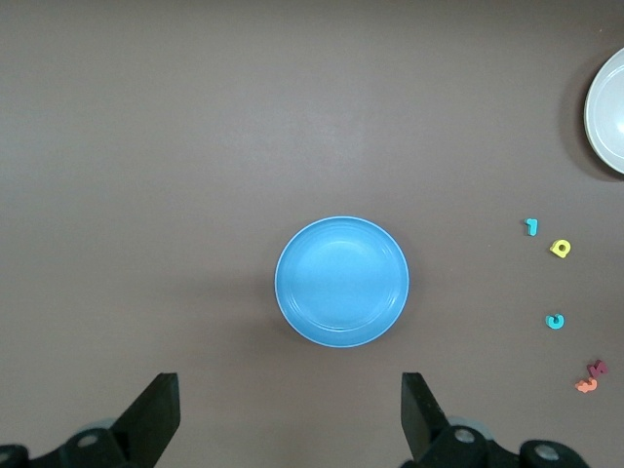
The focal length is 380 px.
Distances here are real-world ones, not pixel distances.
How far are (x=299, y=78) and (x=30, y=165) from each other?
1.382ft

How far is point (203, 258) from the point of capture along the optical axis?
57.6 centimetres

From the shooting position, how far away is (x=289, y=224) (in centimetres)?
57.2

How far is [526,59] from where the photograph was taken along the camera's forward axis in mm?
551

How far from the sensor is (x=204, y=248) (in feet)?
1.885

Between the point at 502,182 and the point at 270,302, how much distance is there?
39.8cm

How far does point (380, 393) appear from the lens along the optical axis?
1.973 ft

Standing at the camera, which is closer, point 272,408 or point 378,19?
point 378,19

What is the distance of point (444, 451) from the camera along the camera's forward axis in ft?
0.321

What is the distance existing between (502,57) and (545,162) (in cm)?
16.9

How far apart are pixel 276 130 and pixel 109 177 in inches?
10.24

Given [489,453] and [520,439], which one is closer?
[489,453]

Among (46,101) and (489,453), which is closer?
(489,453)

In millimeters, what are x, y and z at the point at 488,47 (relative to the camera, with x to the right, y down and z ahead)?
(255, -280, 549)

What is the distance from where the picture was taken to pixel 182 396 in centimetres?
59.9

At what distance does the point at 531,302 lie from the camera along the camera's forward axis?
0.589 metres

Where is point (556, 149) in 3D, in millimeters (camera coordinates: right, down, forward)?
(364, -134, 565)

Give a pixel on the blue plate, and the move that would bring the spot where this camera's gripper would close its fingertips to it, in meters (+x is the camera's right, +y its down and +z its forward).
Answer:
(341,281), offset (0.051, 0.003, 0.409)
